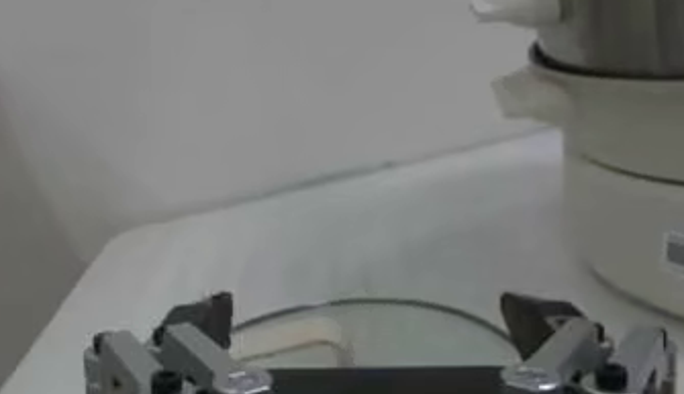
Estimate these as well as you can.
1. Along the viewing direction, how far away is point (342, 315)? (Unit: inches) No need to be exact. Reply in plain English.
About 19 inches from the camera.
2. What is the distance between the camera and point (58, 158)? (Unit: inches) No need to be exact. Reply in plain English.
That's 29 inches.
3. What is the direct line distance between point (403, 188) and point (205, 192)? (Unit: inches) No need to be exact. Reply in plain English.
I get 9 inches.
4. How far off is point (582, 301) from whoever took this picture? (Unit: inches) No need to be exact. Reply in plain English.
Its depth is about 17 inches.
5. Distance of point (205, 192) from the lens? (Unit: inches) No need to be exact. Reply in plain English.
Roughly 30 inches from the viewpoint.
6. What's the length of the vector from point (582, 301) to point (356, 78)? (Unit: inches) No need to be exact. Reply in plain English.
I get 15 inches.
